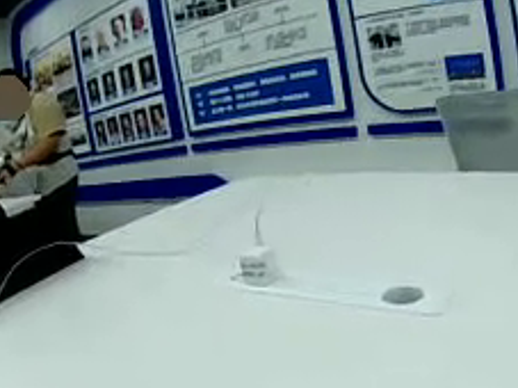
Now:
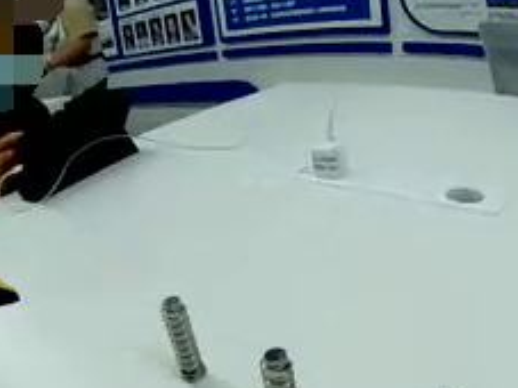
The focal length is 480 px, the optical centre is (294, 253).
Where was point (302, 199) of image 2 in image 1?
[231, 310]
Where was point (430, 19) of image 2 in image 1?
[392, 99]
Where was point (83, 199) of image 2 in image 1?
[21, 312]
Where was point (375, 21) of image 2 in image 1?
[338, 106]
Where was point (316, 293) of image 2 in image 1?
out of view
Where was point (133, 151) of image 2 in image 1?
[78, 258]
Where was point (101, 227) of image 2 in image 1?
[31, 343]
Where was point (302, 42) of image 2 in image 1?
[268, 132]
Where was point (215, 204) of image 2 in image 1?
[142, 319]
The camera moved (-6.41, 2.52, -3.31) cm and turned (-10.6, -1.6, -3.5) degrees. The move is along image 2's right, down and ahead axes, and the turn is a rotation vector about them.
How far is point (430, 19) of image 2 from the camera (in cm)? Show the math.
Match in image 1: (392, 99)
Lens distortion: too large to triangulate
Estimated depth ≈ 204.0 cm
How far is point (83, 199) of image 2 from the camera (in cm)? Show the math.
Match in image 1: (21, 312)
Lens distortion: too large to triangulate
Estimated depth ≈ 64.4 cm
